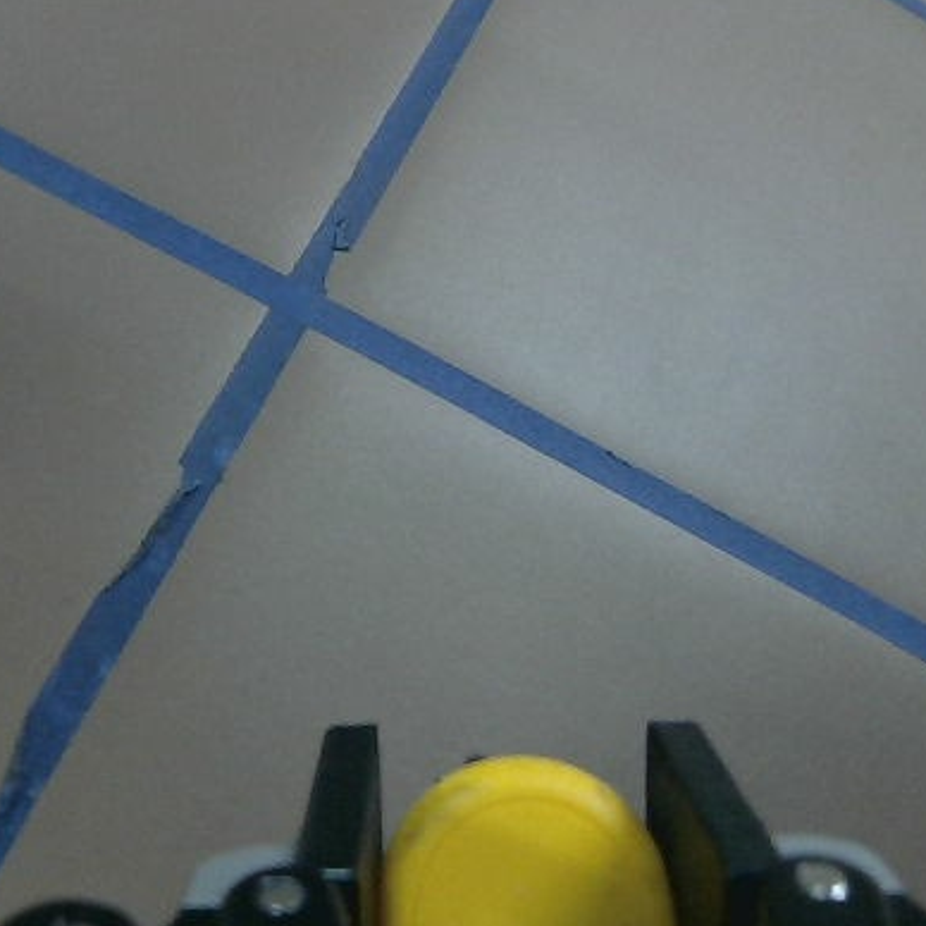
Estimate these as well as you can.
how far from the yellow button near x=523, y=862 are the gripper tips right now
~3.5 centimetres
